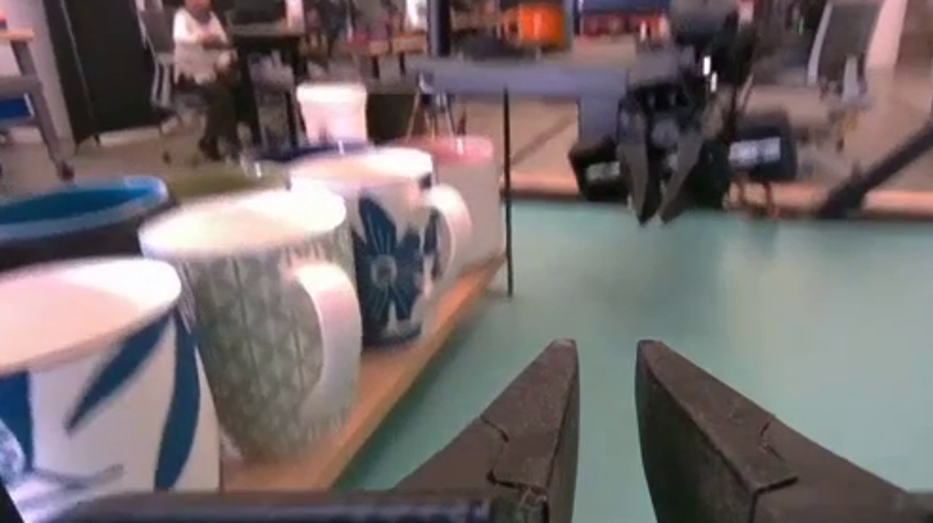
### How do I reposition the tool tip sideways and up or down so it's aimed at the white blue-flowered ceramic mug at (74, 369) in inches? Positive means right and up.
(-5.5, -1.2)

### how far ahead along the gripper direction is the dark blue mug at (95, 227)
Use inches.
6.3

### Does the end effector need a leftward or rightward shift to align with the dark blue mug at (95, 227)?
left

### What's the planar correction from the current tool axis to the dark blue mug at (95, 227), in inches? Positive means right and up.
(-8.4, -0.9)

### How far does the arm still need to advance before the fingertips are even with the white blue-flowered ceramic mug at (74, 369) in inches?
1.9

